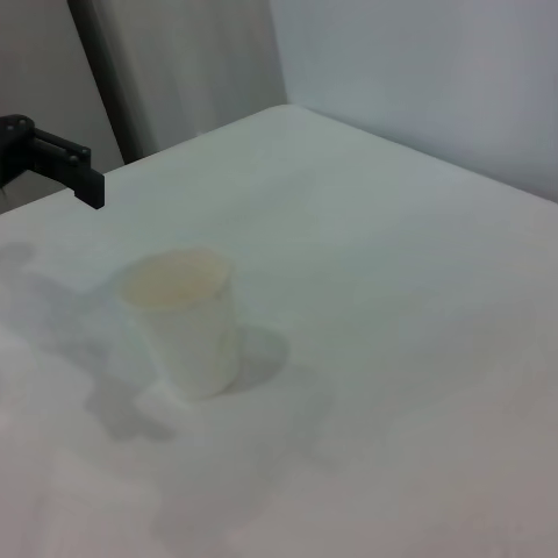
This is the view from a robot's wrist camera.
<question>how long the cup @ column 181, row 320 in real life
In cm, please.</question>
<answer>about 9.9 cm</answer>
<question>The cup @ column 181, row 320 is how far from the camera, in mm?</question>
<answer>about 425 mm</answer>
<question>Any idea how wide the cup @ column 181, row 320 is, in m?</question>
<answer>about 0.062 m</answer>
